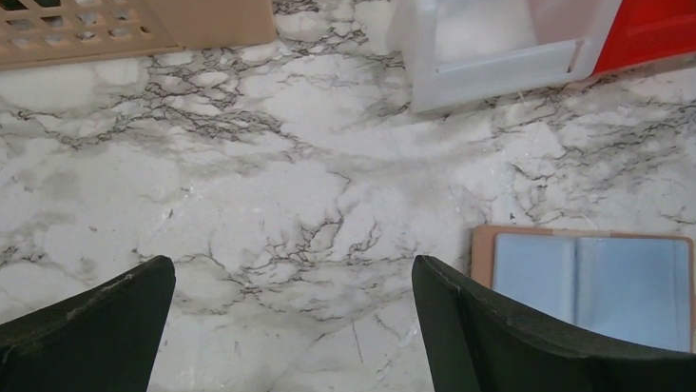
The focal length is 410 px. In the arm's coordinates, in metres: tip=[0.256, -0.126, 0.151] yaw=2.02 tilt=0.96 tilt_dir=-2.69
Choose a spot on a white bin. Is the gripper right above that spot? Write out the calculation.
White bin: pixel (493, 37)
Spot straight below the gripper: (301, 259)
Gap right in the image ≈ 0.139 m
Gap up in the image ≈ 0.159 m
Image right, in the arm's axes = (cos(yaw), sin(yaw)) = (cos(2.02), sin(2.02)) = (-0.434, 0.901)
Image up, in the arm's axes = (-sin(yaw), cos(yaw)) = (-0.901, -0.434)
Move = gap right × image right + gap up × image up = 0.139 × (-0.434, 0.901) + 0.159 × (-0.901, -0.434) = (-0.204, 0.056) m
Goal = tip + move = (0.256, -0.126) + (-0.204, 0.056) = (0.052, -0.070) m
Distance to move = √((-0.204)² + 0.056²) = 0.212 m
Lined up (within 0.02 m)? 0.212 ≥ 0.02, so no
